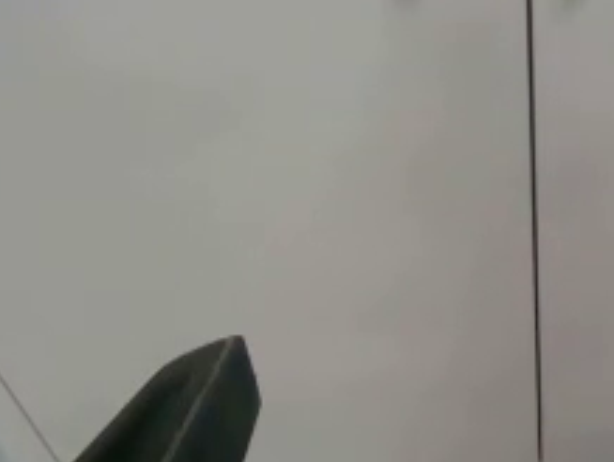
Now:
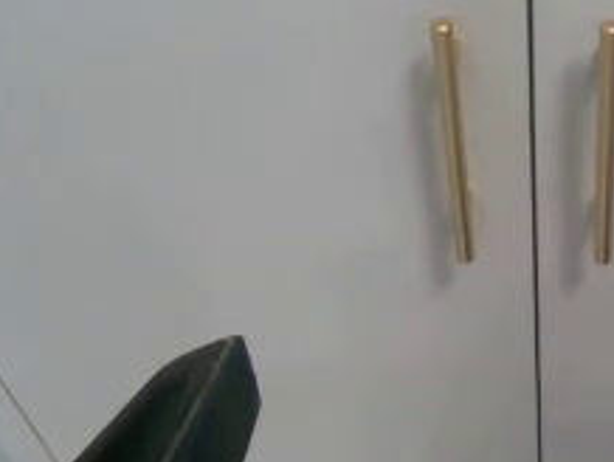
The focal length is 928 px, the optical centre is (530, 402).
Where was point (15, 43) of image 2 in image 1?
out of view
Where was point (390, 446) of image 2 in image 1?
[350, 264]
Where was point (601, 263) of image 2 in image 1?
out of view
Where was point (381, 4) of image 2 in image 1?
out of view
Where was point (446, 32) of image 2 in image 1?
out of view
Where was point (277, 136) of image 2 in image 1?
out of view
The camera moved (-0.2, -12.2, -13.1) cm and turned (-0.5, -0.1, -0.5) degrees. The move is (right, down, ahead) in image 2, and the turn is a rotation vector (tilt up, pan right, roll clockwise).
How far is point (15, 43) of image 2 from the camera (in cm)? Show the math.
In image 1: out of view, so can't triangulate
Depth ≈ 44.8 cm
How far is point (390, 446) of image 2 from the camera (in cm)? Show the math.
In image 1: (350, 264)
Lens distortion: small
Without the rotation = (350, 264) rotated by (0.5, 0.1, 0.5) degrees = (353, 254)
Parallax in y = 254 - 446 = -192 px
Pixels from centre = 254 - 402 = -148 px
Depth = (focal length · move down - pixels from centre · move ahead) / parallax = (928 · (-12.2) - (-148) · (-13.1)) / (-192) = (-11321.6 - 1938.8) / (-192) = -13260.4 / (-192) = 69.1 cm
